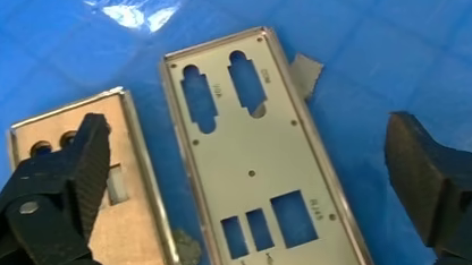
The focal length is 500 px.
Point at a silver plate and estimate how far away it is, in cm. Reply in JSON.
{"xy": [255, 159], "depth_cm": 17.1}
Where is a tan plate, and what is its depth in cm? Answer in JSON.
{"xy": [132, 242], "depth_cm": 15.9}
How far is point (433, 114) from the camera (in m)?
0.17
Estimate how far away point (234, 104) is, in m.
0.18
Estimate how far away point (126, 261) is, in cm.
15.6
